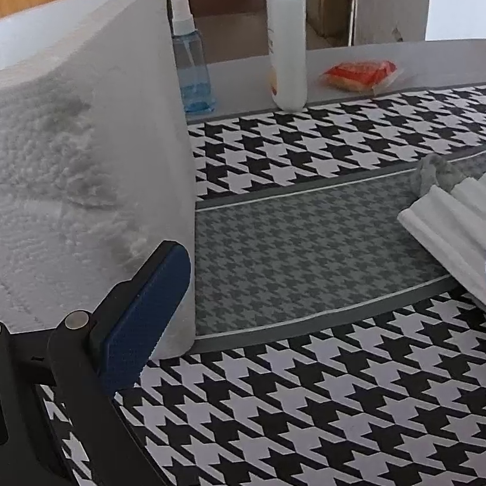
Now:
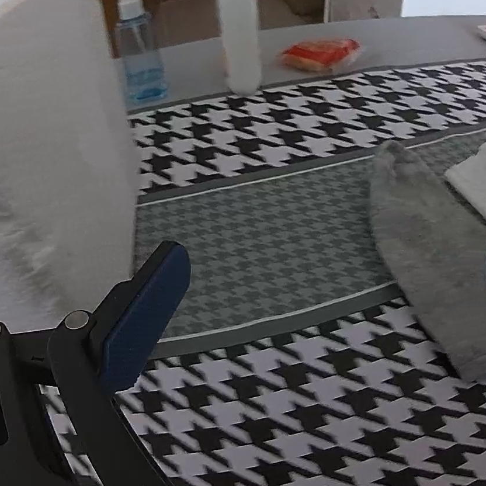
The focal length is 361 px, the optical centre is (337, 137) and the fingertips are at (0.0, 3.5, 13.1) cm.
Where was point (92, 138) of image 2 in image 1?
[168, 142]
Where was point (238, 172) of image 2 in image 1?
[292, 181]
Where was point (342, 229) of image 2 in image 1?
[393, 233]
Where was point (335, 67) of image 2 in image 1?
[375, 87]
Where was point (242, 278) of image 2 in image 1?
[302, 276]
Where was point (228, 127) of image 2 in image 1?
[278, 141]
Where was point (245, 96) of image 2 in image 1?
[292, 113]
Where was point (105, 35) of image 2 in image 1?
[172, 48]
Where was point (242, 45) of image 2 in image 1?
[291, 64]
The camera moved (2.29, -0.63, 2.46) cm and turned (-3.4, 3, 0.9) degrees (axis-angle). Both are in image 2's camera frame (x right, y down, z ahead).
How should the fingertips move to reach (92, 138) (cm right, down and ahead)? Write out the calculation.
In image 1: (168, 142)
Lens distortion: too large to triangulate
Depth ~ 15.9 cm
Right of the camera ~ -13.0 cm
Down from the camera ~ 0.0 cm
Offset = (right, down, depth) - fingertips = (-13.0, 0.0, 15.9) - (0.0, 3.5, 13.1) = (-13.0, -3.5, 2.8) cm
Is that point where the fingertips would close? no
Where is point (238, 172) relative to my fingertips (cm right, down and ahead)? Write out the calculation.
In image 1: (292, 181)
Lens distortion: too large to triangulate
Depth ~ 25.7 cm
Right of the camera ~ -7.3 cm
Down from the camera ~ 2.5 cm
Offset = (right, down, depth) - fingertips = (-7.3, 2.5, 25.7) - (0.0, 3.5, 13.1) = (-7.3, -1.0, 12.6) cm
Is that point where the fingertips would close? no
